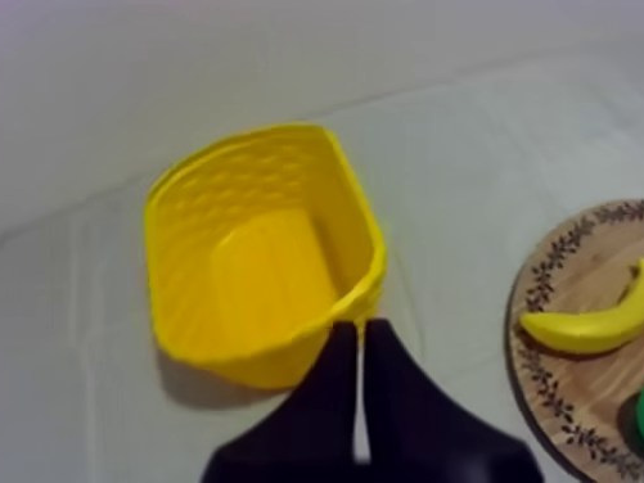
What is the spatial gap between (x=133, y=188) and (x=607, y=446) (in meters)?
0.628

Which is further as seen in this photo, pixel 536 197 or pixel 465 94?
pixel 465 94

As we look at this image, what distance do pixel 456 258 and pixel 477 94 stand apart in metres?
0.291

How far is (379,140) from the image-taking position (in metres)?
0.630

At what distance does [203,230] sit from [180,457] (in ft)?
0.762

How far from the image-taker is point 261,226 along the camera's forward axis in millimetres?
539

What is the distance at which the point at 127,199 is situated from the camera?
0.634 meters

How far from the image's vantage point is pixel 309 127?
466 mm

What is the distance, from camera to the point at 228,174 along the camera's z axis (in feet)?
1.623

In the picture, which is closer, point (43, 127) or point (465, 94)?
point (43, 127)

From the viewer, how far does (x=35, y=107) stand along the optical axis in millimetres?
538

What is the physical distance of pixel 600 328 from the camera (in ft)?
1.212

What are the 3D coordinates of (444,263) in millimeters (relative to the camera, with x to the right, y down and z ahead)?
(122, 23, 490)

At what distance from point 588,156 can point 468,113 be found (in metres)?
0.171

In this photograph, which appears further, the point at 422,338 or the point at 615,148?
the point at 615,148

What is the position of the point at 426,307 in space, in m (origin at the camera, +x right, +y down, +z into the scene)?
(0.099, 0.063, 0.464)

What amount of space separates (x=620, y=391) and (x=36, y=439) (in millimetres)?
576

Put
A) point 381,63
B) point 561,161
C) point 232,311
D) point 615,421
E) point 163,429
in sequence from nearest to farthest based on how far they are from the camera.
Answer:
point 615,421 → point 163,429 → point 232,311 → point 561,161 → point 381,63

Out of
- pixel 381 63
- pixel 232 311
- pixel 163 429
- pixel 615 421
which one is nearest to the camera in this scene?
pixel 615 421

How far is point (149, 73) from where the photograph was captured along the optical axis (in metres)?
0.564

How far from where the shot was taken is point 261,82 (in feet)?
2.016

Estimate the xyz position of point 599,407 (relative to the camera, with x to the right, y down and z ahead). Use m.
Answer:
(0.235, 0.143, 0.358)

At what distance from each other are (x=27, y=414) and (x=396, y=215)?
47.3 cm
